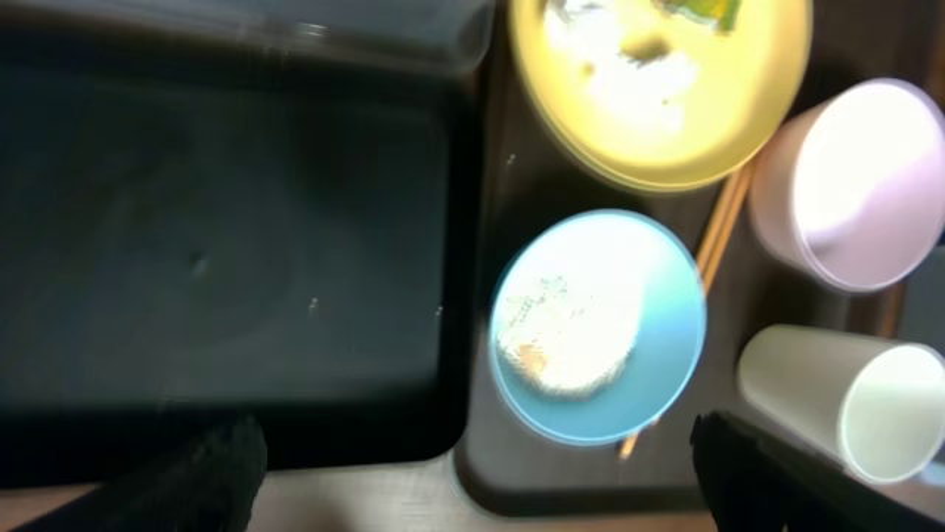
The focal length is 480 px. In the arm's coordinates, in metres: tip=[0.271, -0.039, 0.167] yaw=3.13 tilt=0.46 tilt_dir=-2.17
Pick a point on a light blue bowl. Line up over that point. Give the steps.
Light blue bowl: at (595, 420)
Going straight down, the gripper lands at: (390, 302)
Error right in the picture ≈ 0.111 m
Error up in the picture ≈ -0.065 m
Picture right, in the arm's axes = (cos(yaw), sin(yaw)) = (cos(3.13), sin(3.13)) = (-1.000, 0.012)
Picture up, in the arm's axes = (-sin(yaw), cos(yaw)) = (-0.012, -1.000)
Move = error right × picture right + error up × picture up = 0.111 × (-1.000, 0.012) + (-0.065) × (-0.012, -1.000) = (-0.110, 0.066) m
Goal = tip + move = (0.271, -0.039) + (-0.110, 0.066) = (0.161, 0.027) m
Distance to move = √((-0.110)² + 0.066²) = 0.128 m
Lined up already (within 0.02 m)? 0.128 ≥ 0.02, so no
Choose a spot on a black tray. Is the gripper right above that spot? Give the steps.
Black tray: at (241, 185)
Going straight down, the gripper lands at: (390, 302)
Error right in the picture ≈ -0.074 m
Error up in the picture ≈ 0.061 m
Picture right, in the arm's axes = (cos(yaw), sin(yaw)) = (cos(3.13), sin(3.13)) = (-1.000, 0.012)
Picture up, in the arm's axes = (-sin(yaw), cos(yaw)) = (-0.012, -1.000)
Move = error right × picture right + error up × picture up = -0.074 × (-1.000, 0.012) + 0.061 × (-0.012, -1.000) = (0.073, -0.062) m
Goal = tip + move = (0.271, -0.039) + (0.073, -0.062) = (0.344, -0.101) m
Distance to move = √(0.073² + (-0.062)²) = 0.096 m
Lined up (within 0.02 m)? 0.096 ≥ 0.02, so no
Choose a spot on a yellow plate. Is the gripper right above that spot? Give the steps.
Yellow plate: at (749, 59)
Going straight down, the gripper lands at: (390, 302)
Error right in the picture ≈ 0.216 m
Error up in the picture ≈ 0.147 m
Picture right, in the arm's axes = (cos(yaw), sin(yaw)) = (cos(3.13), sin(3.13)) = (-1.000, 0.012)
Picture up, in the arm's axes = (-sin(yaw), cos(yaw)) = (-0.012, -1.000)
Move = error right × picture right + error up × picture up = 0.216 × (-1.000, 0.012) + 0.147 × (-0.012, -1.000) = (-0.218, -0.144) m
Goal = tip + move = (0.271, -0.039) + (-0.218, -0.144) = (0.053, -0.183) m
Distance to move = √((-0.218)² + (-0.144)²) = 0.261 m
Lined up (within 0.02 m)? 0.261 ≥ 0.02, so no
